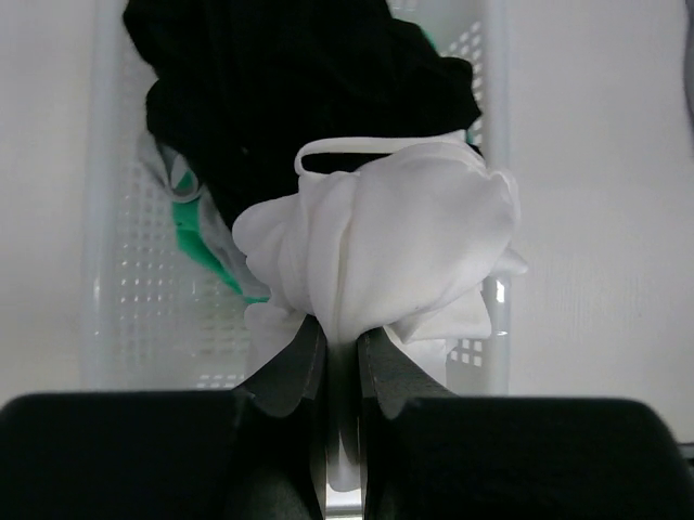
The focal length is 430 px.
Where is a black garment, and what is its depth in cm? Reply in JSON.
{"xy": [264, 78], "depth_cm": 24.4}
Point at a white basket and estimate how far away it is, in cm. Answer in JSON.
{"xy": [163, 324], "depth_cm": 32.2}
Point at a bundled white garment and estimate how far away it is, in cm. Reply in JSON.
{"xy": [394, 243], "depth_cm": 12.5}
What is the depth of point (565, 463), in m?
0.03
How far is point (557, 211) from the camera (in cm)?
40.3
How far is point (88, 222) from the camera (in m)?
0.25
